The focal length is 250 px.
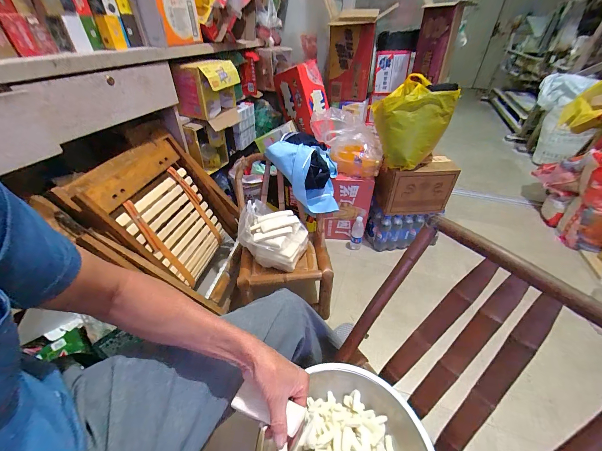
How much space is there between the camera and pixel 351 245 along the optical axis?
144.6 centimetres

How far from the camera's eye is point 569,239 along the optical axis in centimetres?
142.5

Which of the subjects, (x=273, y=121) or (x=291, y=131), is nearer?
(x=291, y=131)

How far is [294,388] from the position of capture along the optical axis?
1.279ft

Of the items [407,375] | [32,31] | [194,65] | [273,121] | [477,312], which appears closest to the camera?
[477,312]

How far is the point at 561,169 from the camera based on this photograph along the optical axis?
149.8 cm

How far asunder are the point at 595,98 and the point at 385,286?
181.5cm

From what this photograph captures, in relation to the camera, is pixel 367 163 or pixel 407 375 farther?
pixel 367 163

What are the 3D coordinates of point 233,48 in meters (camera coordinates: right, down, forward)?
(-0.339, -0.892, 1.274)

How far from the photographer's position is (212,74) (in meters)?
1.05

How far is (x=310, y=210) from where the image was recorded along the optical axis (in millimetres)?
1032

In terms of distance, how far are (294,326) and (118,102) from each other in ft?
2.92

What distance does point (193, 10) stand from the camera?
100.4 cm

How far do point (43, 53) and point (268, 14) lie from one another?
3.529ft

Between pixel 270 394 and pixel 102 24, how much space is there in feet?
3.73

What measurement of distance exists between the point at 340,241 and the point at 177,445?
1199 millimetres

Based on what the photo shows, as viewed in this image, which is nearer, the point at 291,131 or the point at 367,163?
the point at 367,163

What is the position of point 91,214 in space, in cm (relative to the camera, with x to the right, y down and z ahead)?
(-63.1, -3.3, 76.2)

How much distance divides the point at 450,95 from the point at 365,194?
0.52m

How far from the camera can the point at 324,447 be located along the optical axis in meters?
0.52

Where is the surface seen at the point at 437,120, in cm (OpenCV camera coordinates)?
(56.9, -43.9, 105.3)

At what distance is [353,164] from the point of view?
4.055 ft

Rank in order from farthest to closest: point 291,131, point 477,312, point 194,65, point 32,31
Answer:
point 291,131 > point 194,65 > point 32,31 > point 477,312
